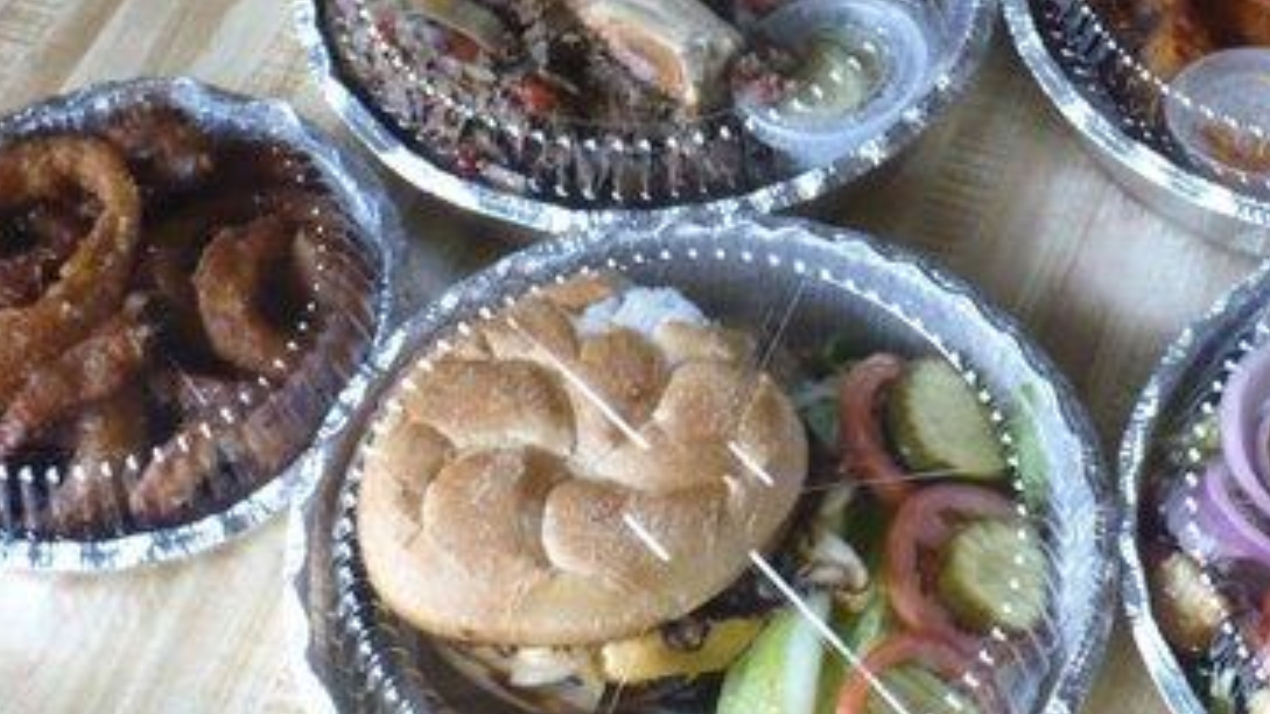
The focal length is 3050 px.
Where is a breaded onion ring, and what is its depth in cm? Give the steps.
Location: (281, 288)
Opposite edges: (229, 362), (334, 211)
Apparent span = sqrt((334 - 229)**2 + (362 - 211)**2) = 184 px
Physical span ~ 5.4 cm
Depth = focal length * physical span / apparent span = 3050 * 5.4 / 184 = 89.5 cm
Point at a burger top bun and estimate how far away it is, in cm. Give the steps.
Location: (575, 474)
Opposite edges: (358, 530), (795, 414)
Apparent span = sqrt((795 - 358)**2 + (530 - 414)**2) = 452 px
Physical span ~ 12.3 cm
Depth = focal length * physical span / apparent span = 3050 * 12.3 / 452 = 83.0 cm
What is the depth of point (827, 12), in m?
0.980
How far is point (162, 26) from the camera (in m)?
1.021
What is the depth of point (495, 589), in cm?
81.0
